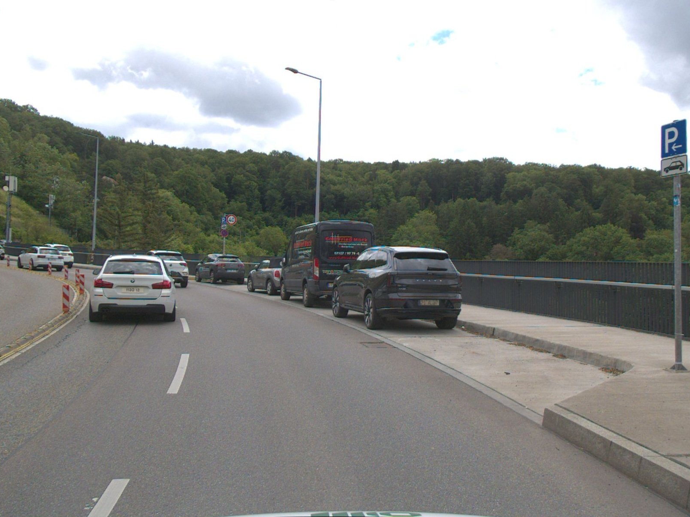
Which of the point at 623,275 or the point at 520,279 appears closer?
the point at 623,275

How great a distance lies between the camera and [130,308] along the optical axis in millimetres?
14161

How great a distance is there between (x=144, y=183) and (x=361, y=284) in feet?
181

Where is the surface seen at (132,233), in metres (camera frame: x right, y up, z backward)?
(-22.13, 2.48, -72.05)

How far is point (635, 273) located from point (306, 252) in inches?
402

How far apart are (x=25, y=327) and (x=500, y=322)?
9.96m

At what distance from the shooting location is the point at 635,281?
14251 mm

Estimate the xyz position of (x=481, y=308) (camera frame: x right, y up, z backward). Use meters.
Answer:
(3.76, -1.32, -19.27)

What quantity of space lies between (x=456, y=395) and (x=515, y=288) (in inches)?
461

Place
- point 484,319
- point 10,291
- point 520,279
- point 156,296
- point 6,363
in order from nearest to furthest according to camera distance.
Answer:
point 6,363 < point 156,296 < point 484,319 < point 520,279 < point 10,291

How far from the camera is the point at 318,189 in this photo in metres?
35.7

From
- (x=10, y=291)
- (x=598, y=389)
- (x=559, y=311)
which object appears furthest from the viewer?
(x=10, y=291)

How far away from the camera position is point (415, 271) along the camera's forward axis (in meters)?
14.3

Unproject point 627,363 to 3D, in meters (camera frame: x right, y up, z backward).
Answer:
(3.91, -1.39, -9.73)

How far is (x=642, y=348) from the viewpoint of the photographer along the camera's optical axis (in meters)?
10.8

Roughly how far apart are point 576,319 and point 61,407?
478 inches

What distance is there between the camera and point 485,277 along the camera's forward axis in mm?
20559

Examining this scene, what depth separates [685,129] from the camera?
29.5ft

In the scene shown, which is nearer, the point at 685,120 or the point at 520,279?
the point at 685,120

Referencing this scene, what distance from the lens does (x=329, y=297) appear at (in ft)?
70.8

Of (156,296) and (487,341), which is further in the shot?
(156,296)

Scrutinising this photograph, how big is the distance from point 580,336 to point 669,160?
4321 mm

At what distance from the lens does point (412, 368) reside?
9.87 meters
